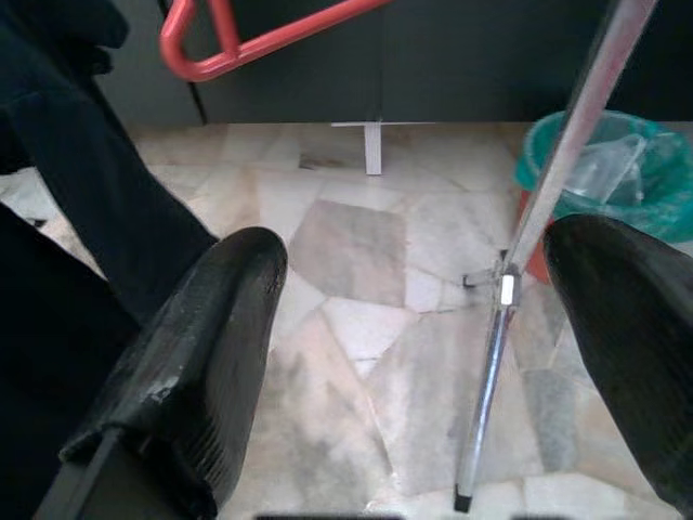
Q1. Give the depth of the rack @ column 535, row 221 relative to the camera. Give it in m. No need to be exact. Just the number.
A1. 0.40

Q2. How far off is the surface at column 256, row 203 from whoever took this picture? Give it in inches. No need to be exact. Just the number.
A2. 37

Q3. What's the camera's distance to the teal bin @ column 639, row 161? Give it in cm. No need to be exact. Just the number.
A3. 68

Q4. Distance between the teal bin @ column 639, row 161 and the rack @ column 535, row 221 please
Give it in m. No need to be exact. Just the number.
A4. 0.42

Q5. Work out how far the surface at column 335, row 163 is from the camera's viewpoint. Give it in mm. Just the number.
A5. 1015

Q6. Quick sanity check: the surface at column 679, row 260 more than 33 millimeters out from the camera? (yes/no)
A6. Yes.

